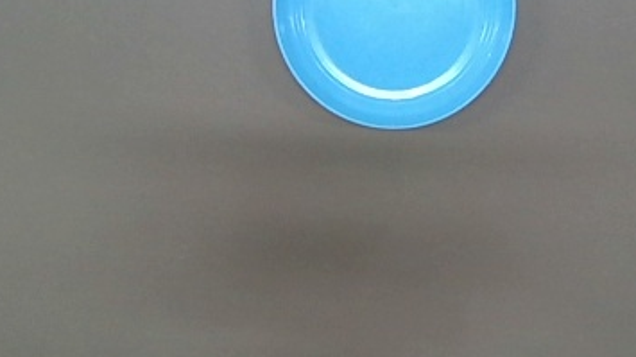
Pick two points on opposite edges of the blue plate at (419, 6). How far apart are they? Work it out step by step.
Physical span ≈ 19.6 cm
Edges: (275, 6), (515, 6)
Span in the image = 515 − 275 = 240 px
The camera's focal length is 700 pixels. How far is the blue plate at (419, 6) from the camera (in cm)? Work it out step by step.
Distance from the camera = focal length × physical span ÷ span in the image = 700 × 19.6 ÷ 240 = 57.2 cm
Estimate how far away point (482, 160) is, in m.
0.616
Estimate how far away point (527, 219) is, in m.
0.627
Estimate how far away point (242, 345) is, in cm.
65.0
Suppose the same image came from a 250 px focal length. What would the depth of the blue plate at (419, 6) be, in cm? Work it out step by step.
Distance from the camera = focal length × physical span ÷ span in the image = 250 × 19.6 ÷ 240 = 20.4 cm
